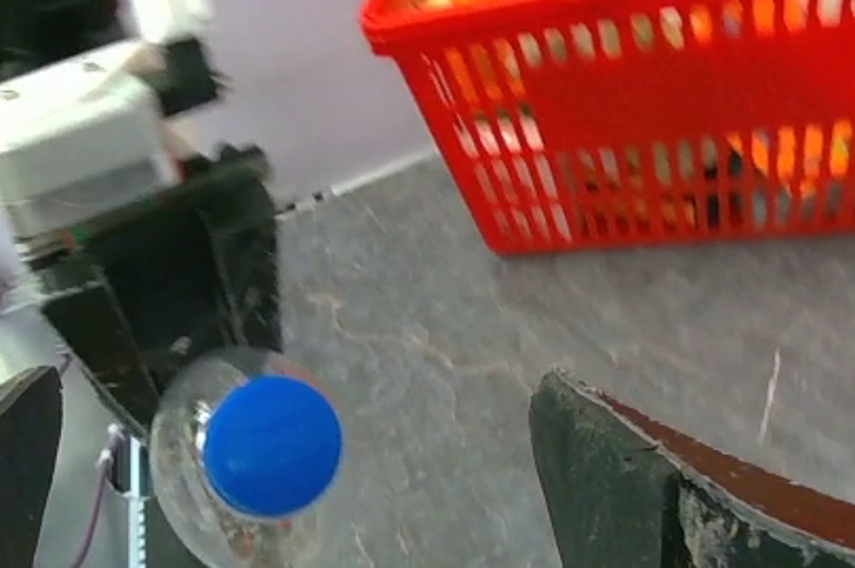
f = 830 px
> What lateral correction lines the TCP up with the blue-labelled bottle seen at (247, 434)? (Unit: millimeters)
Best guess: 10 mm left.
